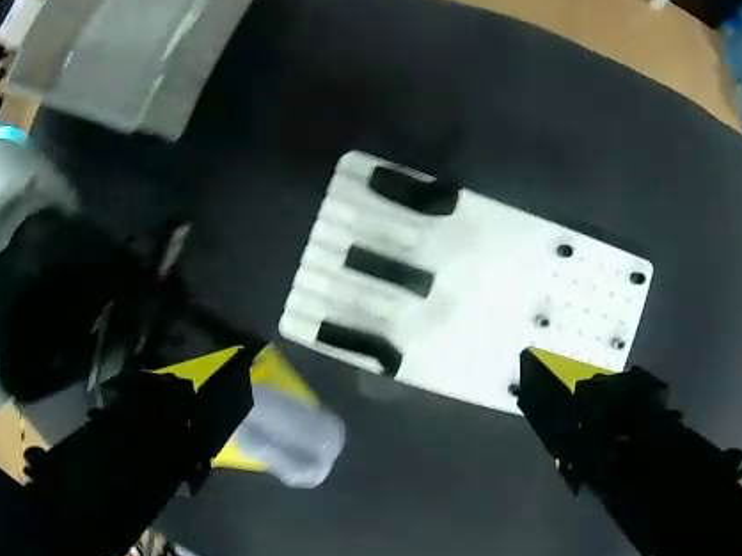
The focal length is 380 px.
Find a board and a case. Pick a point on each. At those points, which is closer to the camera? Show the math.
Board: pixel (467, 297), depth ≈ 28.7 cm
Case: pixel (292, 441), depth ≈ 13.1 cm
Compare the depths: 13.1 < 28.7
Closer: case
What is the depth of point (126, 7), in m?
0.346
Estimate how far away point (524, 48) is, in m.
0.322
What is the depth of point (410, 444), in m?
0.278
